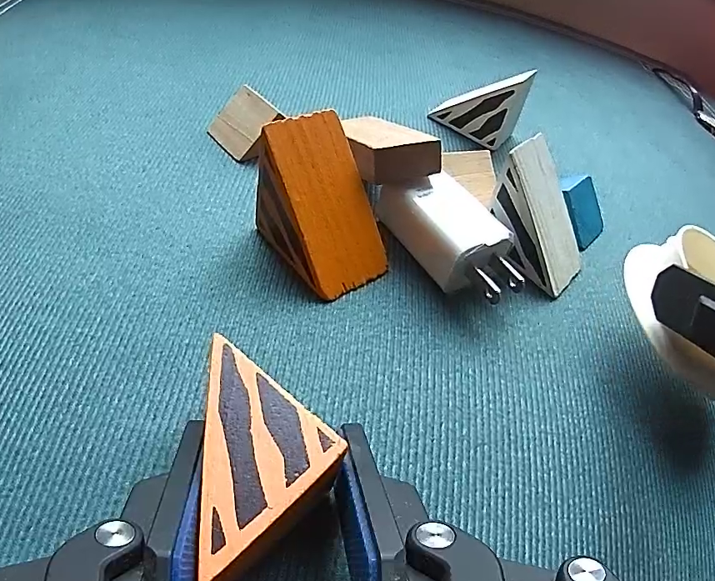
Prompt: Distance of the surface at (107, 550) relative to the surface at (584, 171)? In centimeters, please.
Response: About 28 cm, straight-line.

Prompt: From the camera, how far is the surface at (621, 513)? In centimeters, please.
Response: Depth: 13 cm.

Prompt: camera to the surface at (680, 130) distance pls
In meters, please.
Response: Roughly 0.36 m from the viewpoint.

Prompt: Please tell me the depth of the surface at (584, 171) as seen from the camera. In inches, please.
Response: Approximately 10 in.

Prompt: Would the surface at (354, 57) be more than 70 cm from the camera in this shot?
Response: no

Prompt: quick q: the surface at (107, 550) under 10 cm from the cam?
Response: yes

